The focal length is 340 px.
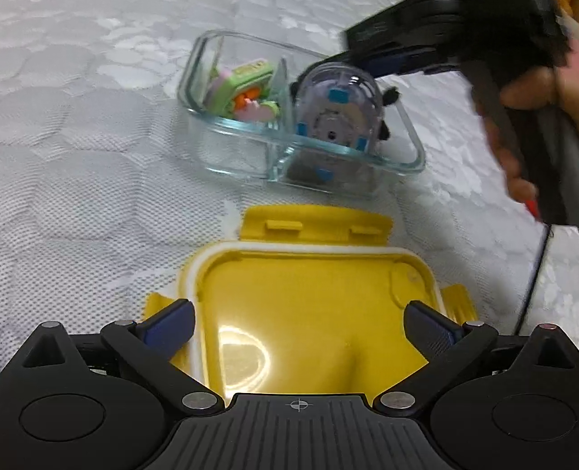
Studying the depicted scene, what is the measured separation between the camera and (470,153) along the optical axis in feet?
1.369

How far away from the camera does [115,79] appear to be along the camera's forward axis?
9.65 inches

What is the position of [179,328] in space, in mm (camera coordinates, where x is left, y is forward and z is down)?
(43, 124, 37)

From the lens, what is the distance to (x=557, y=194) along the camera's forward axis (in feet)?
0.459

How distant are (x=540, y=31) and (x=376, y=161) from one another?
0.469ft

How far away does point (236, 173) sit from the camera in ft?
0.795

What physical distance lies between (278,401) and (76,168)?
208 mm

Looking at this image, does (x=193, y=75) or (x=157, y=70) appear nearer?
(x=193, y=75)

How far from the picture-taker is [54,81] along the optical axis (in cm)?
21.9

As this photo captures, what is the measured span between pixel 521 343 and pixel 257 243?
0.158 m

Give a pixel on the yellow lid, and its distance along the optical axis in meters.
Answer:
(298,312), 0.199 meters

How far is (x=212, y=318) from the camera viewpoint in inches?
7.00

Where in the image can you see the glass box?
(406, 127)

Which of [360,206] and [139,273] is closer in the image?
[139,273]

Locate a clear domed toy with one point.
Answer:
(336, 109)

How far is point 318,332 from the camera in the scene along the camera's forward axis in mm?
198

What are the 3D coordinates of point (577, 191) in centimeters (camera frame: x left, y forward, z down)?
(-15.3, 13.0, -2.1)

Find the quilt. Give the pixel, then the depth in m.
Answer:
[73,105], 0.216 m

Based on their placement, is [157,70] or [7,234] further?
[157,70]

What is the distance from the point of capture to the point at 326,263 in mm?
224

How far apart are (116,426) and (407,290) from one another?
22.1 cm

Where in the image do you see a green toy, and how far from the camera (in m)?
[244, 91], 0.241 m
